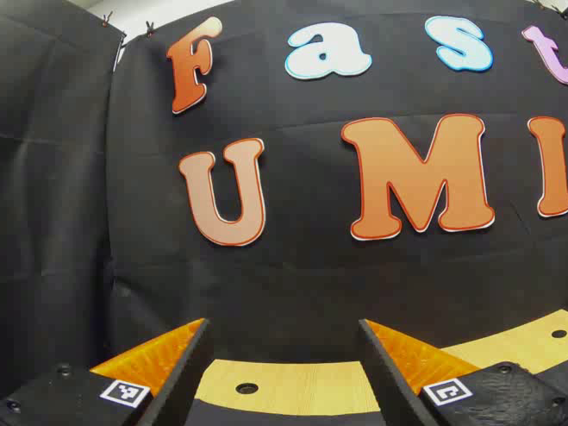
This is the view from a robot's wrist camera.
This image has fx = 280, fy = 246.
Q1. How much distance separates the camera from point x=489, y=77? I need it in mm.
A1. 492 mm

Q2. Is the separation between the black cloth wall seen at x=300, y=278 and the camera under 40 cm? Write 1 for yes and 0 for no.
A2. 0

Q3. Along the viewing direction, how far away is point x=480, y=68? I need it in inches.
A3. 19.4 in

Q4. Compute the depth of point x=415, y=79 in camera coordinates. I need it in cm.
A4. 54.7 cm

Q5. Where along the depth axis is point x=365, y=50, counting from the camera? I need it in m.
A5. 0.576 m

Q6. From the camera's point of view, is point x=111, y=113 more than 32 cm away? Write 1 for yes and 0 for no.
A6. 1

